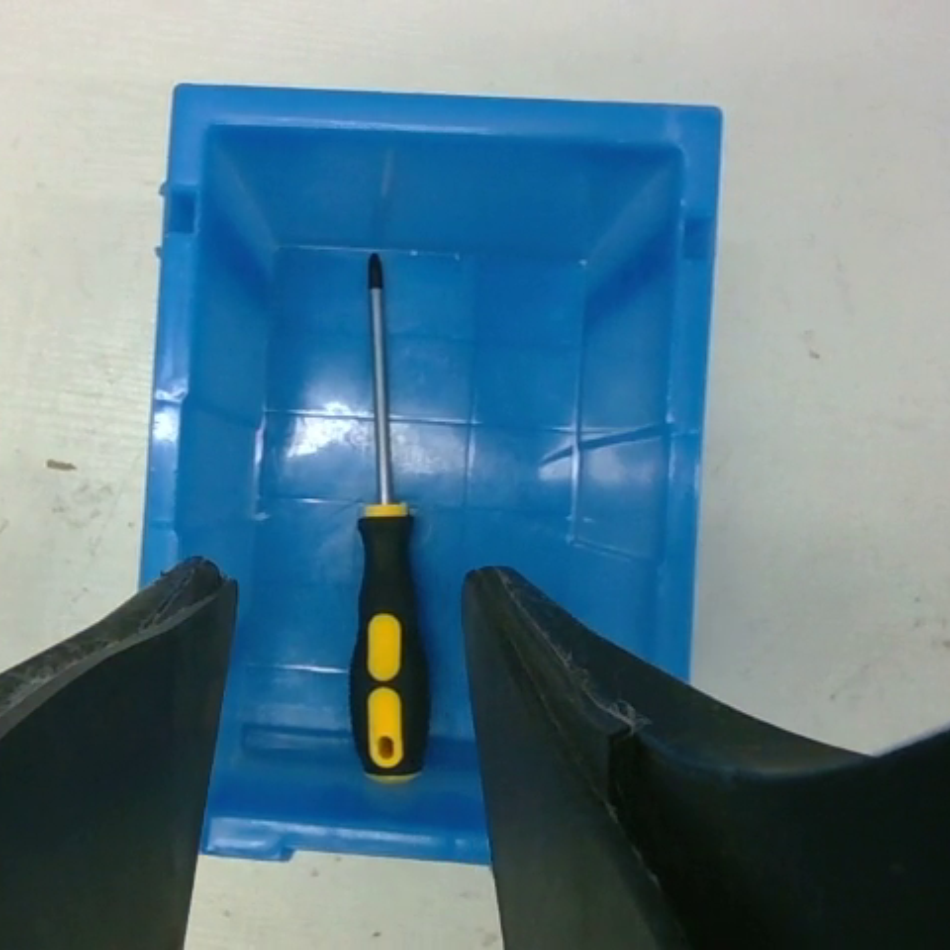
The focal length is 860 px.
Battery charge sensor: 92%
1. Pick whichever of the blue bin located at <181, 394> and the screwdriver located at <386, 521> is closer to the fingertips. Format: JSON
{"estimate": "blue bin"}
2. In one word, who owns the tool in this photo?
Unknown
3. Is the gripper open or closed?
The gripper is open.
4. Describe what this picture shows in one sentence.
A black and yellow screwdriver lies in a blue plastic bin on a pale surface, with two dark gripper fingers in the foreground.
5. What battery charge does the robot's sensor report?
92%
